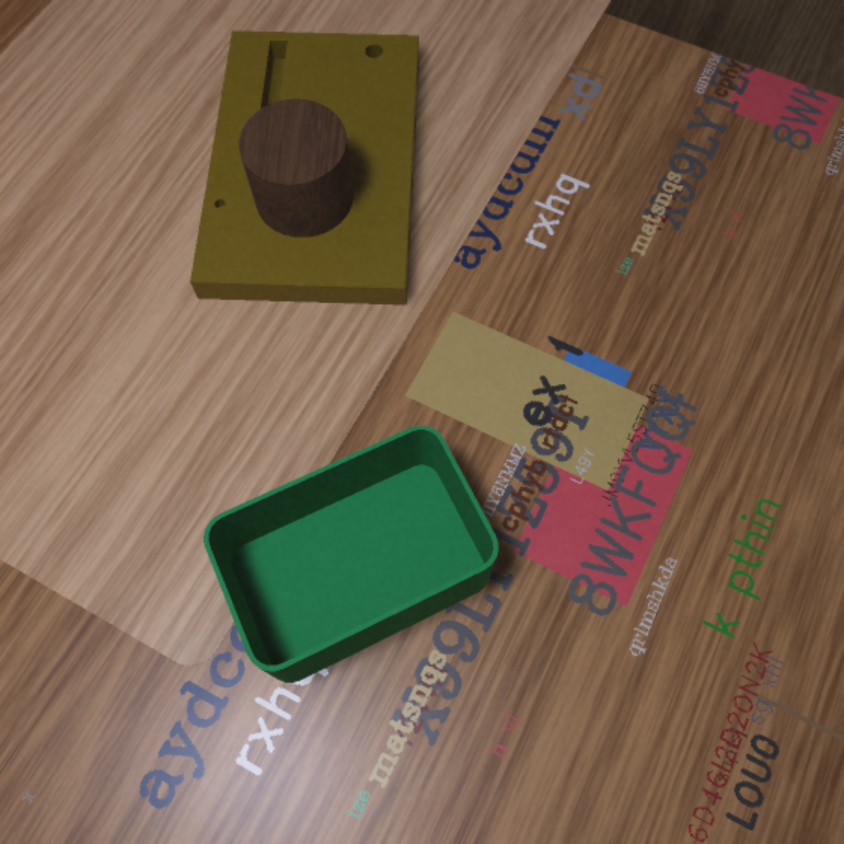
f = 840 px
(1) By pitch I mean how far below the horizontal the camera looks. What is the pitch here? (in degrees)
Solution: 67
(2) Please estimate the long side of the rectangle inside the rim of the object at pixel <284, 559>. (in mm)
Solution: 88
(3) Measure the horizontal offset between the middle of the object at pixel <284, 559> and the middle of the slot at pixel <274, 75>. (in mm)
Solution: 240
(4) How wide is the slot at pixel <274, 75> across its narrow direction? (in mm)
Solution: 9
